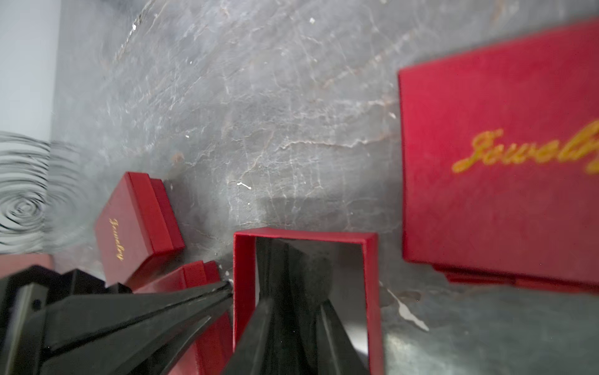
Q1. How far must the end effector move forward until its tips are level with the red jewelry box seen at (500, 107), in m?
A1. 0.022 m

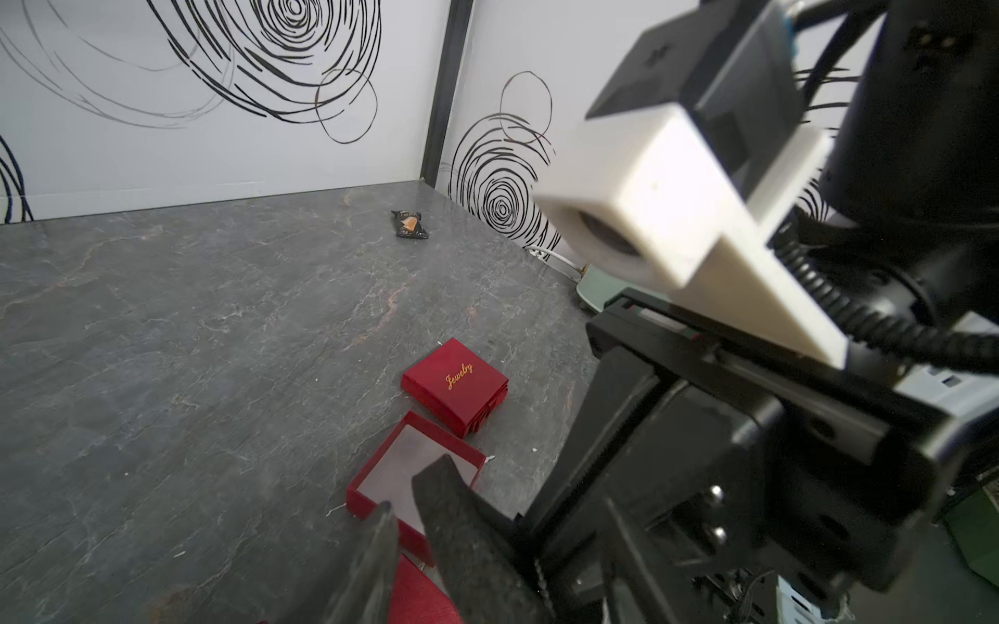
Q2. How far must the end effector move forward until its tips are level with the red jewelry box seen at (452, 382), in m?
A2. 0.237 m

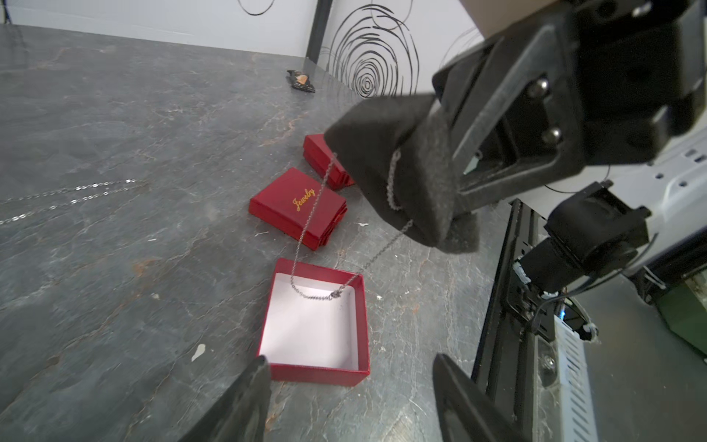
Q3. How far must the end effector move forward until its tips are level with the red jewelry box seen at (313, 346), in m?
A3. 0.080 m

